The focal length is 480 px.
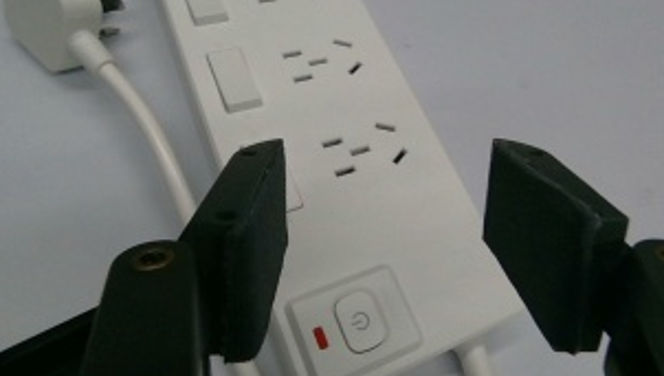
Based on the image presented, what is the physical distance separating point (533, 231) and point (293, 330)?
0.288ft

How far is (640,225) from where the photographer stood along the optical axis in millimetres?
219

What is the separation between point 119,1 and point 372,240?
0.149m

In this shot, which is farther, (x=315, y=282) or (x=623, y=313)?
(x=315, y=282)

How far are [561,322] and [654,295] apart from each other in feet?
0.066

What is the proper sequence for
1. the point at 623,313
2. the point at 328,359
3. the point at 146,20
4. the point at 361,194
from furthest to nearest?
the point at 146,20 > the point at 361,194 > the point at 328,359 > the point at 623,313

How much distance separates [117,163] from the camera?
19.2cm

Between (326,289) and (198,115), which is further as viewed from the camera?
(198,115)

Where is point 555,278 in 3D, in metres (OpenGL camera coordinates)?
(0.040, -0.016, -0.083)

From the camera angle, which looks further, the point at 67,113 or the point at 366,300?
the point at 67,113

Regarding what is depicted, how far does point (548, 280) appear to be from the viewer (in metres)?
0.085

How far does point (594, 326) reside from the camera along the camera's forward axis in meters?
0.078

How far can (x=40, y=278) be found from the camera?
0.558ft

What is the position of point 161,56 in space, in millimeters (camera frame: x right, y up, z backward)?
(-76, 59, -216)

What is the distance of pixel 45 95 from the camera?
0.653 feet

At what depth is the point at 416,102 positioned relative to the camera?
0.646 ft

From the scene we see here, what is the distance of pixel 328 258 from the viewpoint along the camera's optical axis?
163mm

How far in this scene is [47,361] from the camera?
0.224 ft

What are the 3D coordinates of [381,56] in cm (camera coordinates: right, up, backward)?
(2.2, 5.7, -20.4)

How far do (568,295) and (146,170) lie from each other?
0.162m

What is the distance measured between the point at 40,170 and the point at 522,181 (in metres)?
0.175

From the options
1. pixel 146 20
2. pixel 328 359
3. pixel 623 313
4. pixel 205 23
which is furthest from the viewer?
pixel 146 20

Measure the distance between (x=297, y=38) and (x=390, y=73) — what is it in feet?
0.137
